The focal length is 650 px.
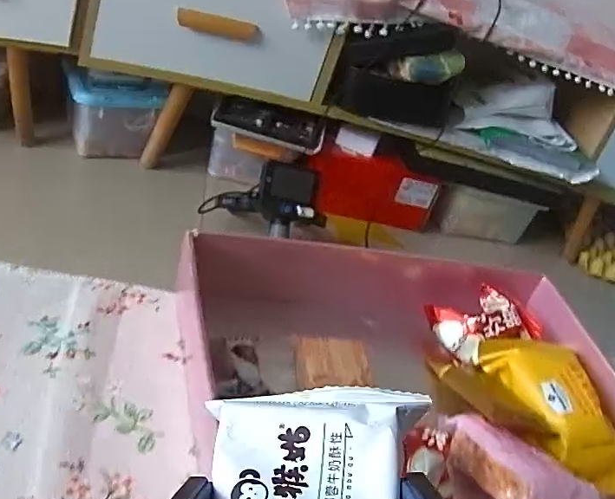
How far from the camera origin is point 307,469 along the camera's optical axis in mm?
137

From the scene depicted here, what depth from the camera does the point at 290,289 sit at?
1.242 feet

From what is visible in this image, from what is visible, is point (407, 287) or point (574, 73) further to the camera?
point (574, 73)

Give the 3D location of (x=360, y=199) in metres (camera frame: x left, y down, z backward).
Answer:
(-0.092, -0.088, -1.133)

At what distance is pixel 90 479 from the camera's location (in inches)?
10.02

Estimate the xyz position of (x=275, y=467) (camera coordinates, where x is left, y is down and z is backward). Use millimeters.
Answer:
(7, 48, -138)

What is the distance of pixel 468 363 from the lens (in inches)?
14.64

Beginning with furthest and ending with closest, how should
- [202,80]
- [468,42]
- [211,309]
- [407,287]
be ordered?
[468,42]
[202,80]
[407,287]
[211,309]

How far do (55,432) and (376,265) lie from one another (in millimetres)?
209

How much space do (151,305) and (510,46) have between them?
84.9 centimetres

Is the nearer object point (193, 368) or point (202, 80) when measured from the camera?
point (193, 368)

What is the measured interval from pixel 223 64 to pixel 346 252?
679mm

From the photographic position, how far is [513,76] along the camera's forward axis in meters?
1.14

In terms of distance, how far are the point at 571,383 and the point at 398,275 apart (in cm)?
12.4

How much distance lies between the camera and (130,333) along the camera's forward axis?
1.091 feet

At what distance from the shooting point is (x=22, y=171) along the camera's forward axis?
986 mm

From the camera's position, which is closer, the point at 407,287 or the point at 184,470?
the point at 184,470

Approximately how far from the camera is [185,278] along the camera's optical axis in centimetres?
33.2

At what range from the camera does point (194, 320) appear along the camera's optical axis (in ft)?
0.96

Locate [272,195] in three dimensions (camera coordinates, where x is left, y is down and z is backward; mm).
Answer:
(48, -76, -909)

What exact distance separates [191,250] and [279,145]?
0.76 meters

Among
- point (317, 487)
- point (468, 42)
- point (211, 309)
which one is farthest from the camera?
point (468, 42)

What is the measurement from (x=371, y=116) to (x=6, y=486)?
89.5cm
